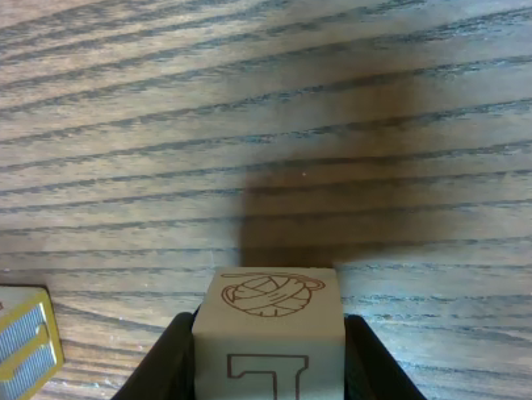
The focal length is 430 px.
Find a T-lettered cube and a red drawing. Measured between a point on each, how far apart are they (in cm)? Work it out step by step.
T-lettered cube: pixel (268, 329), depth ≈ 8.0 cm
Red drawing: pixel (271, 295), depth ≈ 9.5 cm
Difference in the image plane ≈ 0.3 cm
Depth difference = 9.5 - 8.0 = 1.5 cm
Straight-line distance = √(difference in the image plane² + depth difference²) = √(0.3² + 1.5²) = 1.5 cm
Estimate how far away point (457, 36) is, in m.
0.10
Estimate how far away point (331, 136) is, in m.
0.11
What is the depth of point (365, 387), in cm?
6.8
